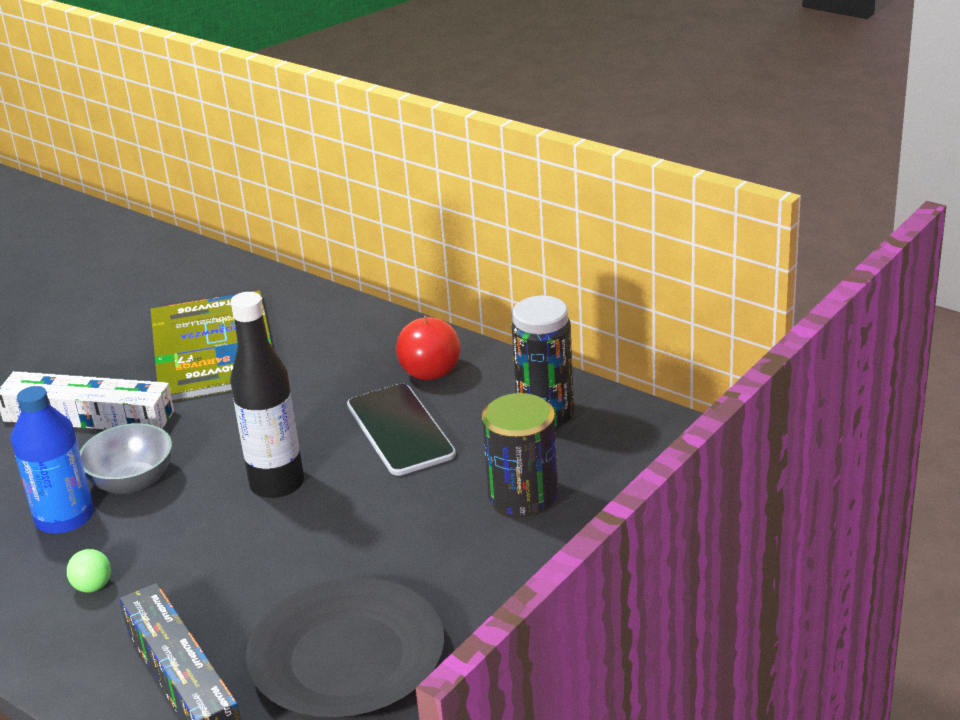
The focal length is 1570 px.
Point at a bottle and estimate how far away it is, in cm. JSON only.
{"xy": [263, 405], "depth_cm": 162.3}
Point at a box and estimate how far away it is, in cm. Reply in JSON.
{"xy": [93, 399], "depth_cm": 179.7}
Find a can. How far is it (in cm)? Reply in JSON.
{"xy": [520, 454], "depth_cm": 158.7}
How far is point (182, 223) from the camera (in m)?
2.309
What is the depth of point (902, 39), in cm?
421.2
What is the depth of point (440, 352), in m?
1.818
